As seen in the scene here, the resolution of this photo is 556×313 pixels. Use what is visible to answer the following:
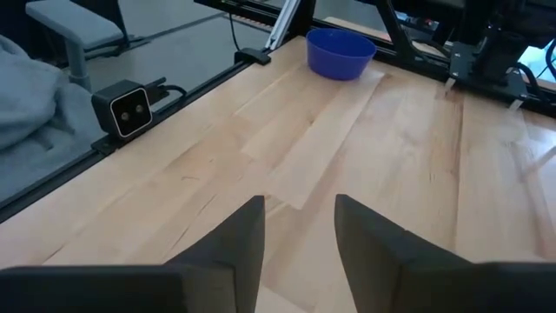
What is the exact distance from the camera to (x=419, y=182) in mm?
316

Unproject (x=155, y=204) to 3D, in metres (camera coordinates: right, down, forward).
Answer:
(-0.107, 0.041, 0.253)

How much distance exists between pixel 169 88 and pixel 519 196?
42.9 cm

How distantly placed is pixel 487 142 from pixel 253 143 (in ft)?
1.081

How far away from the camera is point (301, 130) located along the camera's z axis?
35.8cm

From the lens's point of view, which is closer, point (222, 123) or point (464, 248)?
point (464, 248)

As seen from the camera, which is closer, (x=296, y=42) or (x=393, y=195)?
(x=393, y=195)

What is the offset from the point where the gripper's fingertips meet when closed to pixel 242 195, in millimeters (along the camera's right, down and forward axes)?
(-42, 16, 163)

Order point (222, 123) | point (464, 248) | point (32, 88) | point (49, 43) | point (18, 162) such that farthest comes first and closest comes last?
point (49, 43) > point (32, 88) > point (18, 162) > point (222, 123) > point (464, 248)

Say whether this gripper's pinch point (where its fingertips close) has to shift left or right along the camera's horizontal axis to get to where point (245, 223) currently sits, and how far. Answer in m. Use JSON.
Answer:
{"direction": "left", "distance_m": 0.019}

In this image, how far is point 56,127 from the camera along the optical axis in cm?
49.9

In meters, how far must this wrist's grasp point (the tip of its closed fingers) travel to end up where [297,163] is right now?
0.206

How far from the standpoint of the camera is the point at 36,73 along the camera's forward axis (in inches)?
20.21

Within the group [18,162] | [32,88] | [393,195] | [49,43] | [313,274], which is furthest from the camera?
[49,43]

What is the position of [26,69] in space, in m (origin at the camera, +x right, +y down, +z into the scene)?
(-0.448, -0.161, 0.504)

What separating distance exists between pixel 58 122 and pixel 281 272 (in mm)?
513

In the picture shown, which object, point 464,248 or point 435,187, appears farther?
point 435,187

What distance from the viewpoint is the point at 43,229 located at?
8.78 inches

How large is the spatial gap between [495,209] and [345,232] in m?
0.299

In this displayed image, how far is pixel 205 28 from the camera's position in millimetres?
2853

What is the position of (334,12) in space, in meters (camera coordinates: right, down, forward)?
(0.142, -0.357, 0.684)

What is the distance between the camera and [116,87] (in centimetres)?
28.4

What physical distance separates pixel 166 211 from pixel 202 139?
10.2cm

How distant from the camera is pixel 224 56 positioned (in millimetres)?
2421

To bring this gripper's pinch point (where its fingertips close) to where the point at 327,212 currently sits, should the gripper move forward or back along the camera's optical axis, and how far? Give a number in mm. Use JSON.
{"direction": "forward", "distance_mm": 161}

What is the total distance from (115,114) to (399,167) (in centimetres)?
31.1

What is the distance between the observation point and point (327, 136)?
356 millimetres
